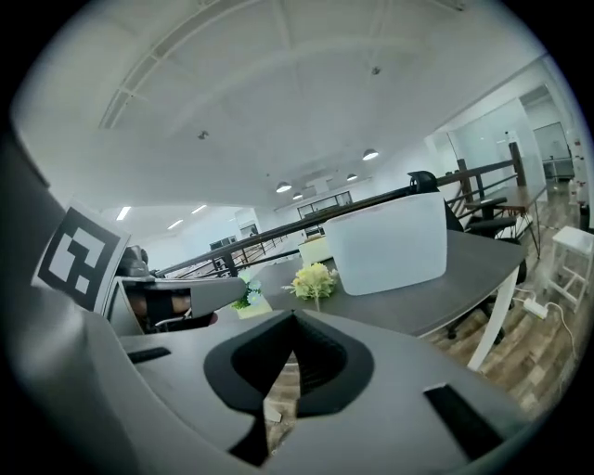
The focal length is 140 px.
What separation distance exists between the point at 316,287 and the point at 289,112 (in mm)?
3466

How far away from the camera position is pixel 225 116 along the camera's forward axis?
188.0cm

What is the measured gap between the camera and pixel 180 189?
2.113 m

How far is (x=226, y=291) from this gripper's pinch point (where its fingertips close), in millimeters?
70

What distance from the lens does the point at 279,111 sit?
7.632 ft

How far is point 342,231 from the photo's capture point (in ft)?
1.207

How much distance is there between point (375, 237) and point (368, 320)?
0.699 feet

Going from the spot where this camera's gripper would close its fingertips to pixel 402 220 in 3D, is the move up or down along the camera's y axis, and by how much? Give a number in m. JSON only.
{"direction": "up", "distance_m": 0.095}

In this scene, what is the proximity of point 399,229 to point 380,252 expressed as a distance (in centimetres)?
7.7

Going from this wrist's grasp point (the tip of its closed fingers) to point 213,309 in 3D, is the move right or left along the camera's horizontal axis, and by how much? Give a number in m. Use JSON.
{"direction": "left", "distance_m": 0.072}

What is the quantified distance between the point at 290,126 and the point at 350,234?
3623 millimetres

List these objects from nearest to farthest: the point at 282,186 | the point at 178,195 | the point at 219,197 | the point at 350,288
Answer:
the point at 350,288, the point at 178,195, the point at 219,197, the point at 282,186

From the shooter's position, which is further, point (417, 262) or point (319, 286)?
point (319, 286)

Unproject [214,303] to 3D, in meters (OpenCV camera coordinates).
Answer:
(-0.079, 0.064, 0.115)

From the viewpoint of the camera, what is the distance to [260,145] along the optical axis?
3086 mm

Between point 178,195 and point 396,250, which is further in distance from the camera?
point 178,195

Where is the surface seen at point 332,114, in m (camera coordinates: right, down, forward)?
(0.874, -3.033, 2.760)

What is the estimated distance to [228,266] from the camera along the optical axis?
1.314 metres

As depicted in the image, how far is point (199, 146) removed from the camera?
2.129 meters

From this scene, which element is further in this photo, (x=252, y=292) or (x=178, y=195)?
(x=178, y=195)

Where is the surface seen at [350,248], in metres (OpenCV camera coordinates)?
(0.146, 0.031, 0.370)

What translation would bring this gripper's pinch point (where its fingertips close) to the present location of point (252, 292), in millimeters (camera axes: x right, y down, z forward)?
(-118, 104, 264)

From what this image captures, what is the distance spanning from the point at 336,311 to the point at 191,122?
10.270ft

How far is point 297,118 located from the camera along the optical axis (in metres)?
2.657

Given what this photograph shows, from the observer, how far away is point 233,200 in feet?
12.398

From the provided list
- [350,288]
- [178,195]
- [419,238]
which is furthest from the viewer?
[178,195]

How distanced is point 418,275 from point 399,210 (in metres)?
0.194
